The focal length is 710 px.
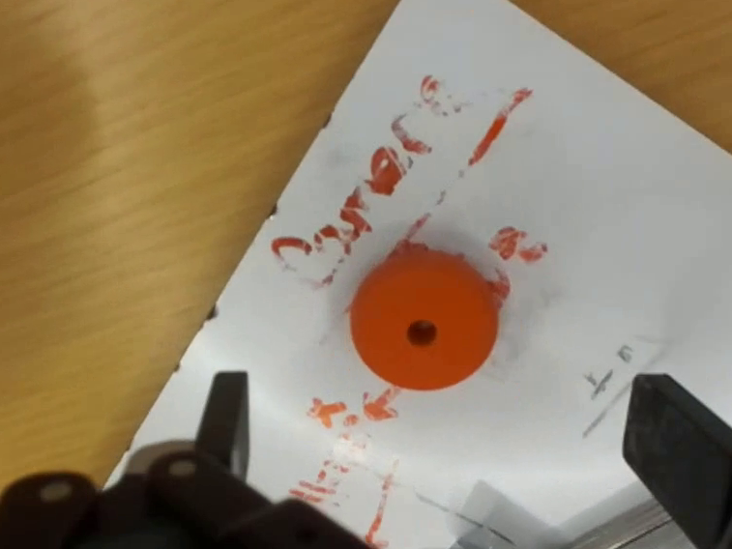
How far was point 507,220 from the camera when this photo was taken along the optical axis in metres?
0.179

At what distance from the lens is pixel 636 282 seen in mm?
184

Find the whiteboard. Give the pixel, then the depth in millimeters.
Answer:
(652, 238), 180 millimeters

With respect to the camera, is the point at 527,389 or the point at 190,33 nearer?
the point at 190,33

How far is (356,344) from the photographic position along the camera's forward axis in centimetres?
18.5

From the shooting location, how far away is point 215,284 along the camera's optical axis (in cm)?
19.9

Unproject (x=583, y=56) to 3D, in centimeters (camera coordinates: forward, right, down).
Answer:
(16.4, 4.8, -4.8)

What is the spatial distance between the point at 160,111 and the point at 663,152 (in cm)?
12.2

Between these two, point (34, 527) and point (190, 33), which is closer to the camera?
point (34, 527)

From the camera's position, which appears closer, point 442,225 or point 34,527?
point 34,527

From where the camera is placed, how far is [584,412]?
7.87 inches

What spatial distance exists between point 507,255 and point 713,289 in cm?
5.1

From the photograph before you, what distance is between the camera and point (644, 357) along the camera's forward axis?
192mm

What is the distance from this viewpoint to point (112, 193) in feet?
0.623

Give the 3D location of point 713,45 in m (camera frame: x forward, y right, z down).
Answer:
(0.168, 0.077, -0.051)

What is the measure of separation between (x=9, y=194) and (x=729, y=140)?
0.185 m

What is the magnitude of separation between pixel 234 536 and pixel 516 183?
116 mm

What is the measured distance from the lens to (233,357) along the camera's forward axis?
200 millimetres
